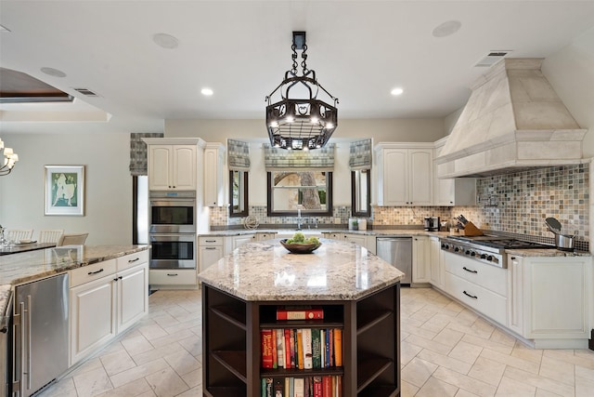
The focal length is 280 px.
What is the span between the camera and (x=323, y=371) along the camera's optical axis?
1.46m

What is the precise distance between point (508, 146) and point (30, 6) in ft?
14.2

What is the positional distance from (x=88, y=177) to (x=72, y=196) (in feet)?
1.78

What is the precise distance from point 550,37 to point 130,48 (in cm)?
404

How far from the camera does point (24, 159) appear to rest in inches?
233

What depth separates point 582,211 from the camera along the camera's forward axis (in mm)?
2664

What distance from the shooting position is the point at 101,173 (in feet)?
19.4

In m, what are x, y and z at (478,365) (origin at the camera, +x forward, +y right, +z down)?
(2.31, 1.53, 1.40)

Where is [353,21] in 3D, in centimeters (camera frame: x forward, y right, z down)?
(234, 48, -150)

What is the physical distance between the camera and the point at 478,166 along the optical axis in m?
3.17

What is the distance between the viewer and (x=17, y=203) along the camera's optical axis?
590 centimetres

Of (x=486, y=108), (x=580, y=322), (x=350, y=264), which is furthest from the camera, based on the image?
(x=486, y=108)

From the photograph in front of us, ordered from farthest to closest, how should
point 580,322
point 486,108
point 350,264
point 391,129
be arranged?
1. point 391,129
2. point 486,108
3. point 580,322
4. point 350,264

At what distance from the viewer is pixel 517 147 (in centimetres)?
268

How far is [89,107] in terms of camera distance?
5008 mm

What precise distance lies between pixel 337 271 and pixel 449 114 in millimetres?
4151

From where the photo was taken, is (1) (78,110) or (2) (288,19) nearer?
(2) (288,19)

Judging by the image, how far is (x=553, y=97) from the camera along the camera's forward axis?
9.31ft

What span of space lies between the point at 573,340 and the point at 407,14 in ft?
10.9

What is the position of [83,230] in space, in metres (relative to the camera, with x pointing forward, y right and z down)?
(5.89, -4.56, 0.68)

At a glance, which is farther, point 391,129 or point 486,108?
point 391,129

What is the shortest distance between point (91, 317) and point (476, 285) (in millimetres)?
3950
